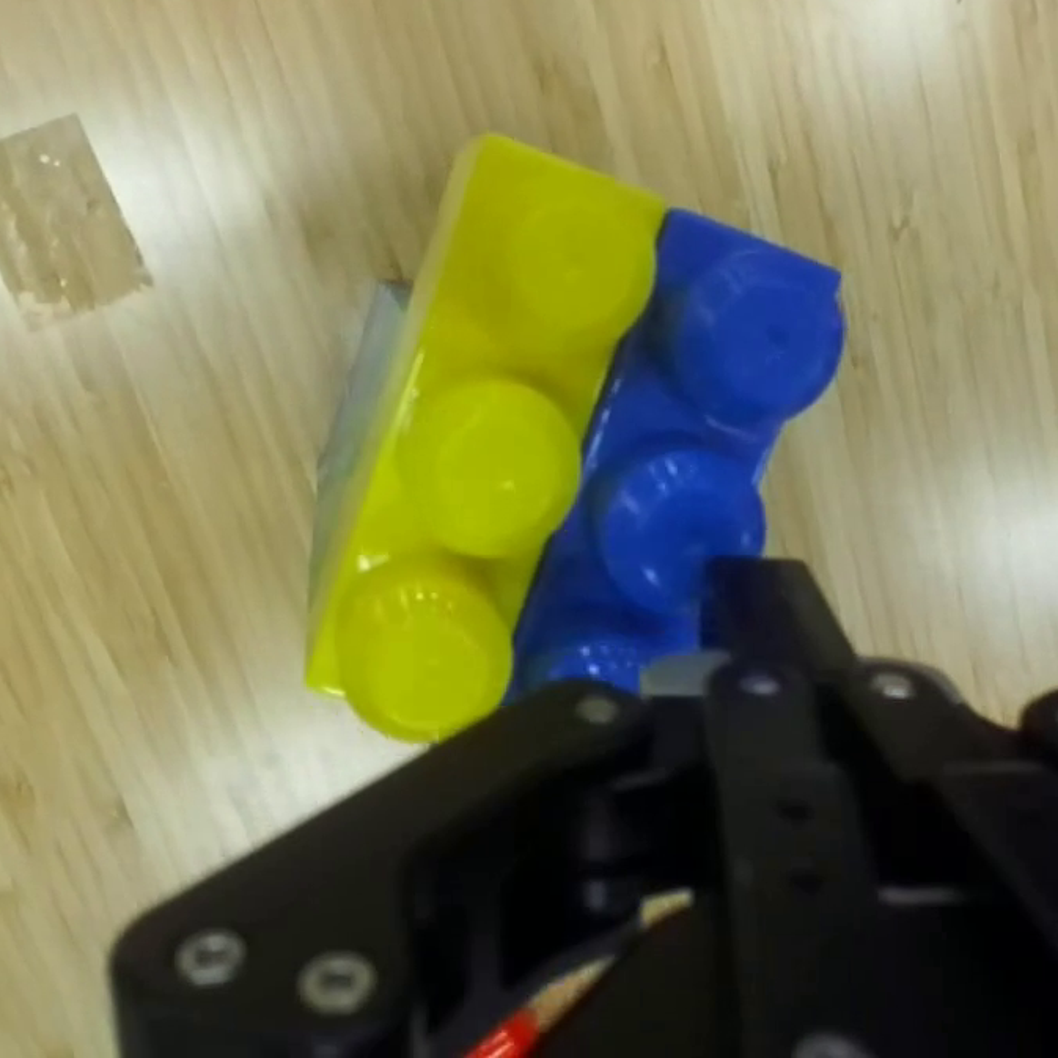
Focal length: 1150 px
Which direction would be a mistaken instruction for sliding from the yellow top brick at (533, 285) over to the blue block at (728, 356) in this image, left or right? Answer in JSON.
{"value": "left"}
To find the yellow top brick at (533, 285) in the image after spotting the blue block at (728, 356), should I look left or right? Answer in JSON.
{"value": "left"}
